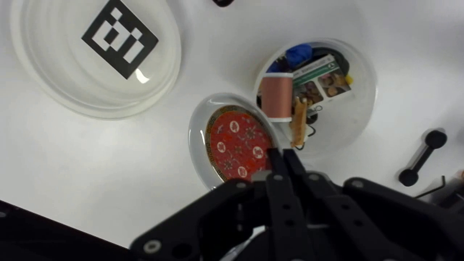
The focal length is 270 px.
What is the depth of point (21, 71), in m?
0.27
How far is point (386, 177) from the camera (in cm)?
37.8
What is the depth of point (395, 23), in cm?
29.5
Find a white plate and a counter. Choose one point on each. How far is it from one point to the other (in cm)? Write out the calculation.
White plate: at (74, 83), depth: about 27.1 cm
Counter: at (145, 163), depth: about 32.5 cm
Difference across the image: about 10.3 cm
Depth difference = 32.5 - 27.1 = 5.4 cm
Straight-line distance = sqrt(difference across the image^2 + depth difference^2) = sqrt(10.3^2 + 5.4^2) = 11.6 cm
